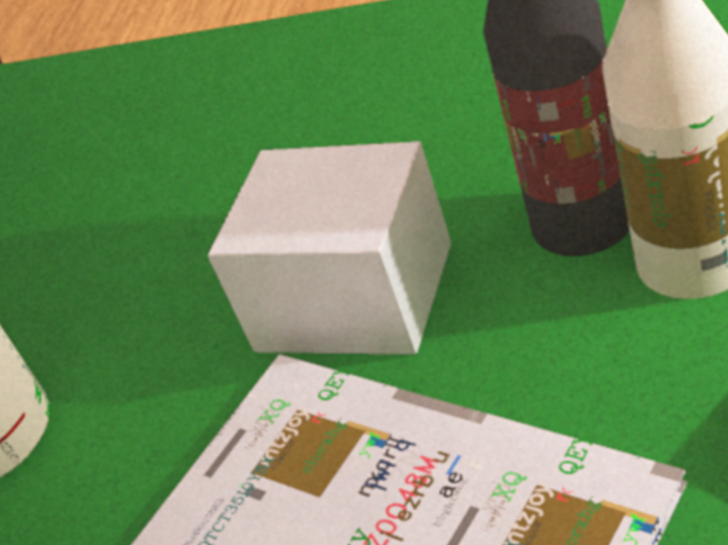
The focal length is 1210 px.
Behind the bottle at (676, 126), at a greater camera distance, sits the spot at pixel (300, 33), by 39.5 centimeters.
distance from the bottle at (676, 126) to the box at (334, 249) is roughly 18.1 centimeters
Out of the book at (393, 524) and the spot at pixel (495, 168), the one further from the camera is the spot at pixel (495, 168).
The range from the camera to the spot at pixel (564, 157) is 63.7 centimeters.
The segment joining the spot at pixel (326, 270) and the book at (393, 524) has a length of 13.9 centimeters.
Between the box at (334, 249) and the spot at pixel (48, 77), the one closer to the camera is the box at (334, 249).
